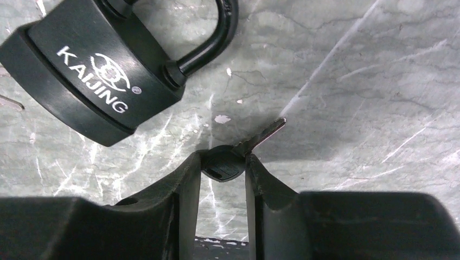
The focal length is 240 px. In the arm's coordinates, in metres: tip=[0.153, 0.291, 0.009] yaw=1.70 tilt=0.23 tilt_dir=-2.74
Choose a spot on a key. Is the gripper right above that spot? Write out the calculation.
Key: at (224, 159)
Where the gripper would land: (225, 158)
Gap right in the image ≈ 0.000 m
Gap up in the image ≈ 0.003 m
Image right, in the arm's axes = (cos(yaw), sin(yaw)) = (cos(1.70), sin(1.70)) = (-0.129, 0.992)
Image up, in the arm's axes = (-sin(yaw), cos(yaw)) = (-0.992, -0.129)
Move = gap right * image right + gap up * image up = 0.000 * (-0.129, 0.992) + 0.003 * (-0.992, -0.129) = (-0.003, 0.000) m
Target = tip + move = (0.153, 0.291) + (-0.003, 0.000) = (0.150, 0.291) m
Length of the move = sqrt((-0.003)^2 + 0.000^2) = 0.003 m
Lined up (within 0.02 m)? 0.003 < 0.02, so yes
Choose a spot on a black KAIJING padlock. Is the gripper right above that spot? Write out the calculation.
Black KAIJING padlock: at (85, 59)
Where the gripper would land: (225, 158)
Gap right in the image ≈ -0.047 m
Gap up in the image ≈ 0.074 m
Image right, in the arm's axes = (cos(yaw), sin(yaw)) = (cos(1.70), sin(1.70)) = (-0.129, 0.992)
Image up, in the arm's axes = (-sin(yaw), cos(yaw)) = (-0.992, -0.129)
Move = gap right * image right + gap up * image up = -0.047 * (-0.129, 0.992) + 0.074 * (-0.992, -0.129) = (-0.067, -0.056) m
Target = tip + move = (0.153, 0.291) + (-0.067, -0.056) = (0.086, 0.235) m
Length of the move = sqrt((-0.067)^2 + (-0.056)^2) = 0.087 m
Lined up (within 0.02 m)? 0.087 >= 0.02, so no
